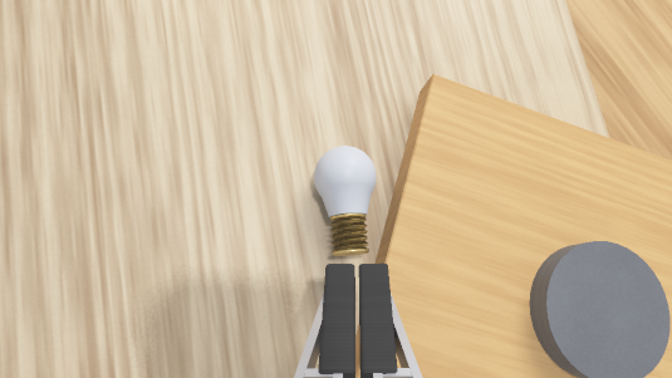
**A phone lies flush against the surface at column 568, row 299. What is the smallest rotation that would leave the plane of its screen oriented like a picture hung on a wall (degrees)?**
90°

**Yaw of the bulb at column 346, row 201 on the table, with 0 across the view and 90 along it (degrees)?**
86°

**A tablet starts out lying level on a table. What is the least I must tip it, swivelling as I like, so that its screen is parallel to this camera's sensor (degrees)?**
16°

